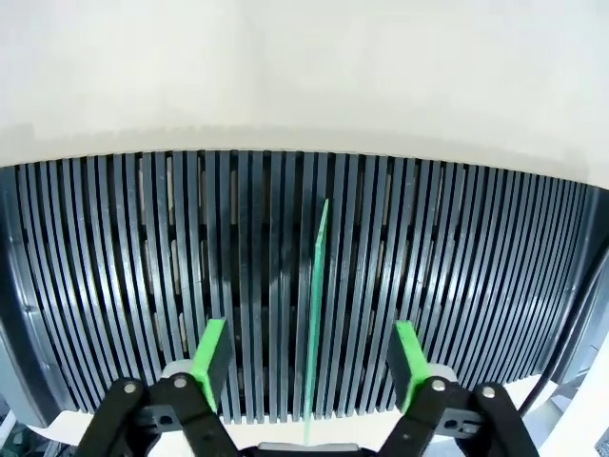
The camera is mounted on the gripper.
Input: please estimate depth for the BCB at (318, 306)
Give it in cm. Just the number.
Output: 18.2
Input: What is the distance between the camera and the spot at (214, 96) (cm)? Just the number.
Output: 16.7
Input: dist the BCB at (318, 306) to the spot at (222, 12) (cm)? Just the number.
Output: 16.9
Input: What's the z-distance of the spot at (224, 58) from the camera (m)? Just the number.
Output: 0.161
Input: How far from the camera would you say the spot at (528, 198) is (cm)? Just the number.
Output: 19.2
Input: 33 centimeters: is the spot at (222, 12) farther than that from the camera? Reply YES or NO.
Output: NO
